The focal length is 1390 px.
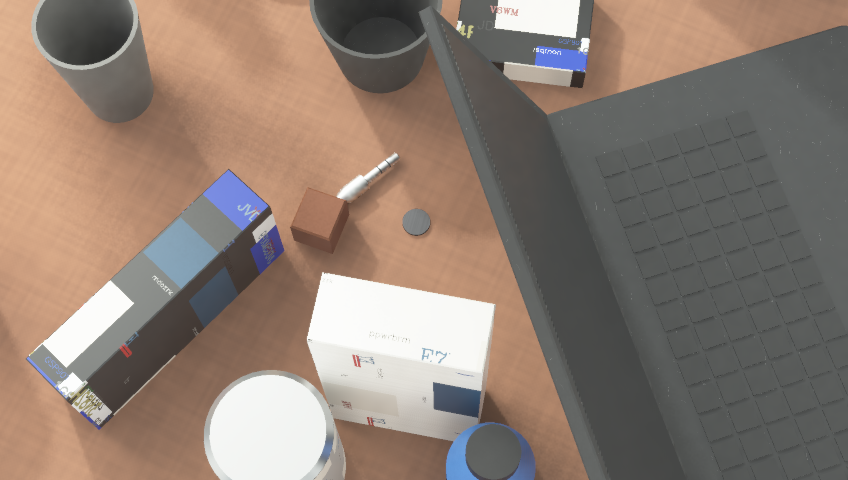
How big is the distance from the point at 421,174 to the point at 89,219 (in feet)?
0.750

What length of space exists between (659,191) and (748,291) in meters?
0.089

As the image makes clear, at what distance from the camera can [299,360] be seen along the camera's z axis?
91.0 centimetres

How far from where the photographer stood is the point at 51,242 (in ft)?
3.085

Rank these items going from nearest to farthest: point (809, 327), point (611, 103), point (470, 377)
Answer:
point (470, 377) < point (809, 327) < point (611, 103)

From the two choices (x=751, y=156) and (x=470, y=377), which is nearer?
(x=470, y=377)

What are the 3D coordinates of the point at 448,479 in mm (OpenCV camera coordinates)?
(14, 135, 783)

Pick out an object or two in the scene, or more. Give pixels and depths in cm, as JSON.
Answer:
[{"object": "block", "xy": [320, 220], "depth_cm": 91.3}, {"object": "coin", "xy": [416, 222], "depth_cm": 94.0}]

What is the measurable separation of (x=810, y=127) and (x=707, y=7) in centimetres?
11.8

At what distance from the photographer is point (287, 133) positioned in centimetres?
96.6

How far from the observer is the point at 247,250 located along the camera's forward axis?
2.887ft

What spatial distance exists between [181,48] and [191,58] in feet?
0.036

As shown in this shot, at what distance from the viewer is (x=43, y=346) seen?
2.717 ft

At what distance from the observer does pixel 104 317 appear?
834 mm

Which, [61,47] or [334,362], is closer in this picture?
[334,362]

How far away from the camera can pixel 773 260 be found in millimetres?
915

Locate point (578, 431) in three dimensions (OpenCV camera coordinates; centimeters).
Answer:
(7.6, 9.4, 68.4)

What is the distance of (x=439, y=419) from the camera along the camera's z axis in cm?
83.7
